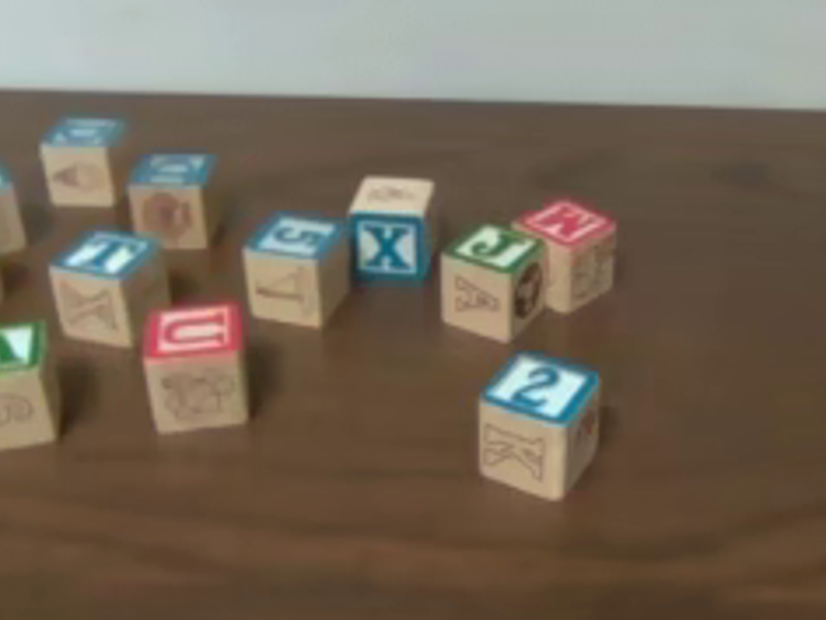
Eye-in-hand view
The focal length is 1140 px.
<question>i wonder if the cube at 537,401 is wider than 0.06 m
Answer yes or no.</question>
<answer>no</answer>
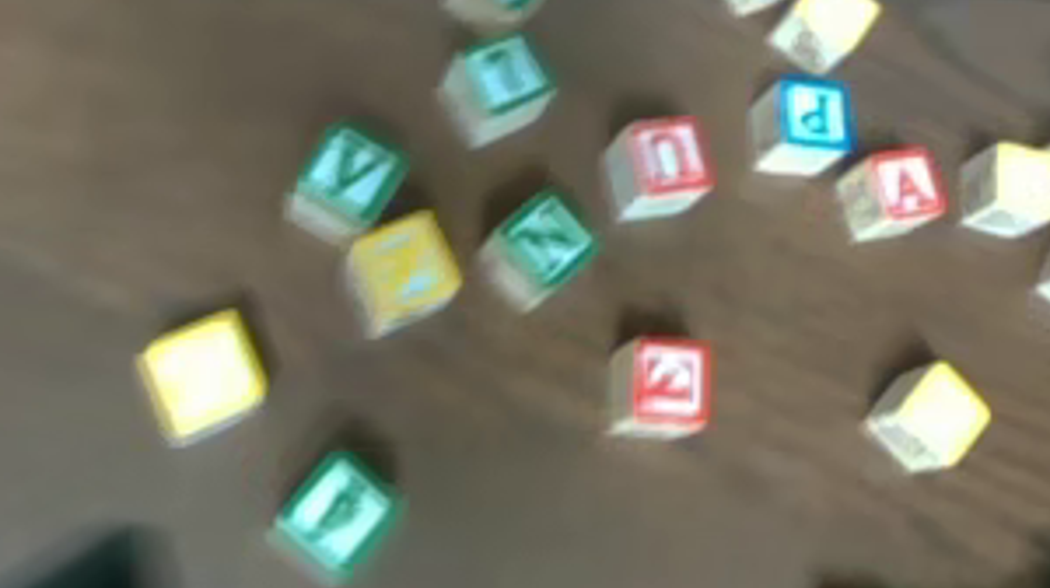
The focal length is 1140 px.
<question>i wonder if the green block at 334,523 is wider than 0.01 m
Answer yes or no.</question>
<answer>yes</answer>
